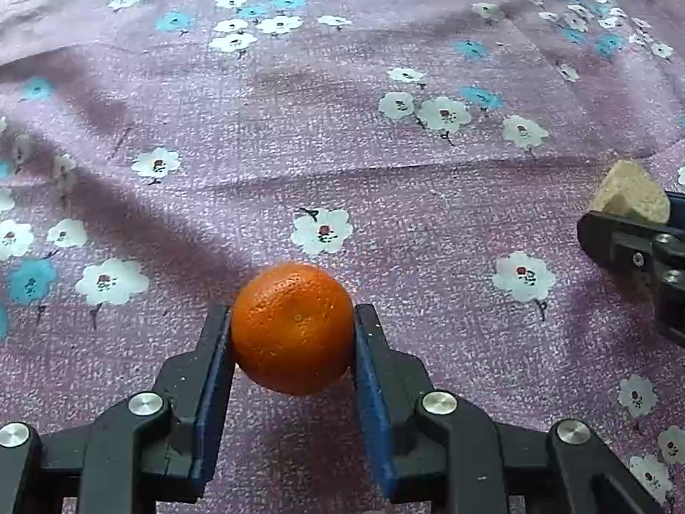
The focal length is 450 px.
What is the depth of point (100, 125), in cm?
21.1
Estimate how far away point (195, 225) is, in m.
0.159
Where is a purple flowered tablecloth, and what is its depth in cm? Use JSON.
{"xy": [264, 115], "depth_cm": 21.3}
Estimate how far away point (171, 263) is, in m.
0.160
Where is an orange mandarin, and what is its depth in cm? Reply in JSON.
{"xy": [292, 327], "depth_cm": 10.4}
